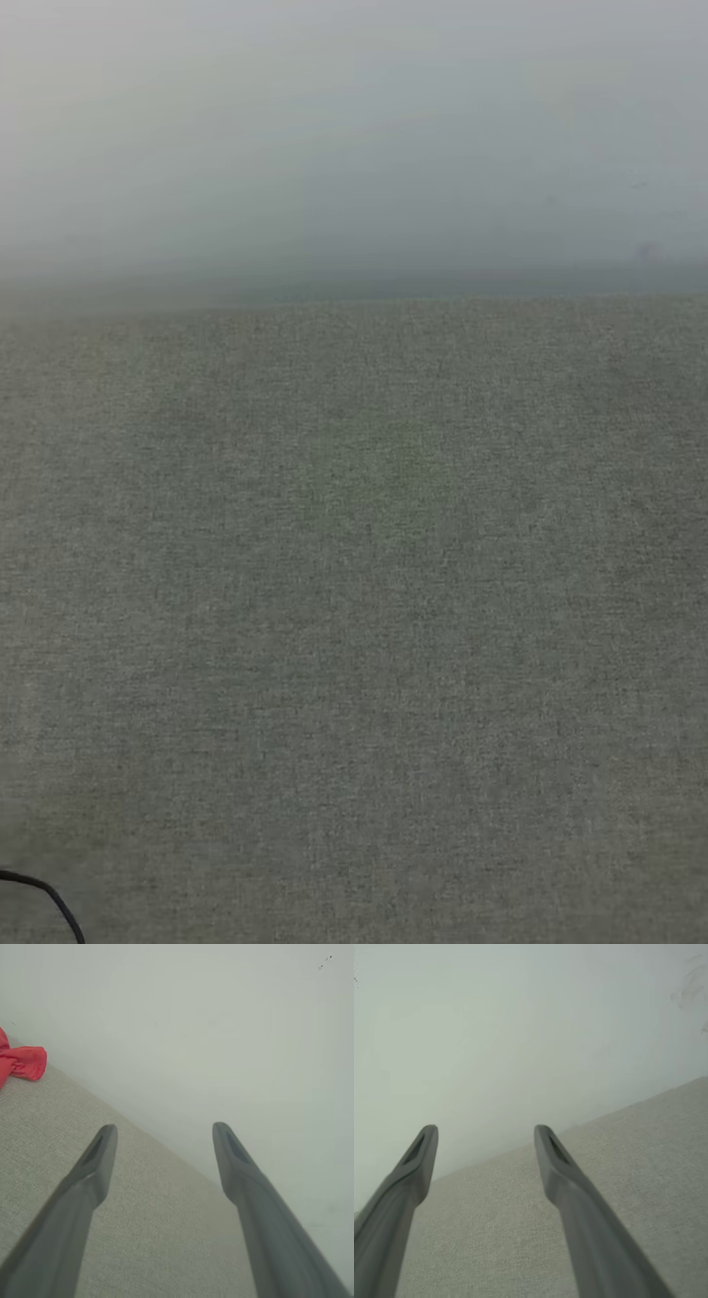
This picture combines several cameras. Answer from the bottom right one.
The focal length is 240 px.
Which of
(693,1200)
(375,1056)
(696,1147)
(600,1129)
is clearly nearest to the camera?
(693,1200)

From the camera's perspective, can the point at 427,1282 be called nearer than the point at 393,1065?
Yes

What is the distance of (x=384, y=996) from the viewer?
515mm

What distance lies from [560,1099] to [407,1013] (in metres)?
0.44

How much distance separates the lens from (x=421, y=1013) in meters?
0.54

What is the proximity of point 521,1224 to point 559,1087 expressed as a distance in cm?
39.0

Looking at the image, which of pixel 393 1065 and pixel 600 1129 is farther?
pixel 393 1065

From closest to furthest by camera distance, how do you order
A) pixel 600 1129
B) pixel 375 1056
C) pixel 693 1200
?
1. pixel 693 1200
2. pixel 600 1129
3. pixel 375 1056

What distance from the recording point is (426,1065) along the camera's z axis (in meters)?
0.59

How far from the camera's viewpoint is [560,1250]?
10.43 inches

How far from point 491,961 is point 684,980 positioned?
1.310ft

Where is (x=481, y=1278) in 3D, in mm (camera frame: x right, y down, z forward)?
(-56, 180, 266)

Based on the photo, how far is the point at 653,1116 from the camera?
1.356ft

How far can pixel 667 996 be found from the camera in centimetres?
54.9

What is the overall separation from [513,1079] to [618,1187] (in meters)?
0.38

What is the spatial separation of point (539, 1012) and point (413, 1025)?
30.5cm

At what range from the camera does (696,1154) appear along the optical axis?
0.31m

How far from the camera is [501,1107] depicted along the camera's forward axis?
2.113 ft

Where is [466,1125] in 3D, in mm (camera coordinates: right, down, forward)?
(-183, 15, 665)

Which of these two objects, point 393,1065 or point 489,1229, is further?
point 393,1065

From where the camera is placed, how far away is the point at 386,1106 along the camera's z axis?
0.63m

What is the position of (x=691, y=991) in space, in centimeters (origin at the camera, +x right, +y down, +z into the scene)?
(33.0, -26.8, 54.7)

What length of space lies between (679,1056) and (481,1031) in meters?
0.46
